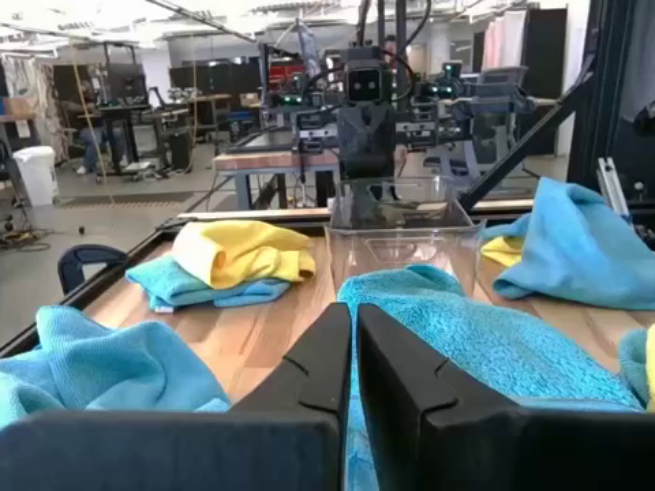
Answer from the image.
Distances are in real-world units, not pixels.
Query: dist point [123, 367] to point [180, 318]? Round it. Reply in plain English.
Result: Around 20 cm.
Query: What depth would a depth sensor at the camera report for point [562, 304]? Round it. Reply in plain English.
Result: Depth: 49 cm.
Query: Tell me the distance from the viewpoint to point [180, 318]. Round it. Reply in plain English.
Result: Maybe 52 cm.
